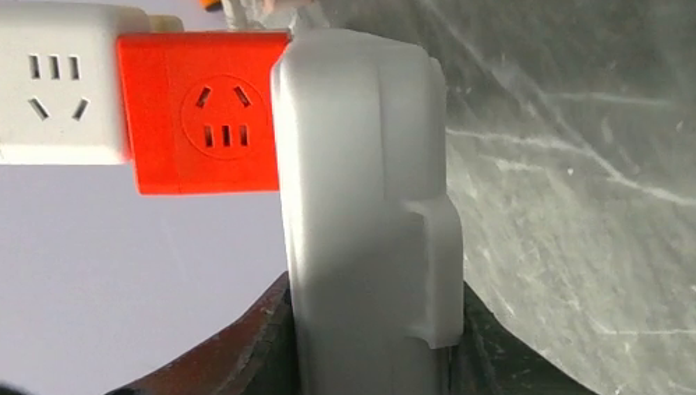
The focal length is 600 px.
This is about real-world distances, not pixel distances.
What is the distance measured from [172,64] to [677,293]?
19.1 cm

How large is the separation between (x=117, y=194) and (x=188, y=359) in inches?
22.09

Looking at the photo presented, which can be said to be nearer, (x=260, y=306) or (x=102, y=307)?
(x=260, y=306)

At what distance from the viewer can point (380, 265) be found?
10.8cm

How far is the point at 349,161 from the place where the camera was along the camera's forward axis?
105mm

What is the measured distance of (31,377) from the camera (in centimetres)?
58.4

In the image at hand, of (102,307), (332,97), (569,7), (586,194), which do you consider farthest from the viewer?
(102,307)

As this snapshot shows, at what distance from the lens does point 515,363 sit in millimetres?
88

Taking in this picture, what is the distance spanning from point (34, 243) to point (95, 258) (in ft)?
0.179

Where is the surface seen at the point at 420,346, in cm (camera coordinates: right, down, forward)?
(1.4, 2.8, 11.1)

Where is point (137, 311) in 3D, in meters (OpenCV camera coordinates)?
(-0.206, 0.114, 0.614)

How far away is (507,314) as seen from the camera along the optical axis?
1.044 feet

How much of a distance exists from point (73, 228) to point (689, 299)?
1.842 ft

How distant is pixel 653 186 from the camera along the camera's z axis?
18.3 centimetres

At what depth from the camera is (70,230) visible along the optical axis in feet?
1.983

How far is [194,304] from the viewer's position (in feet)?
2.061

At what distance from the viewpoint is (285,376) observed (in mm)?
104

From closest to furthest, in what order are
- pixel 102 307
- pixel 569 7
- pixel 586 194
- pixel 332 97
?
pixel 332 97, pixel 569 7, pixel 586 194, pixel 102 307

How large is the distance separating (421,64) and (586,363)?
0.685 ft

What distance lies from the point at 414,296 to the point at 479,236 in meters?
0.213

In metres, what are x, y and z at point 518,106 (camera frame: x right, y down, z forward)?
(0.069, -0.036, 0.237)

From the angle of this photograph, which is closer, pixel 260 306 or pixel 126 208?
pixel 260 306

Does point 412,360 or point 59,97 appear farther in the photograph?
point 59,97
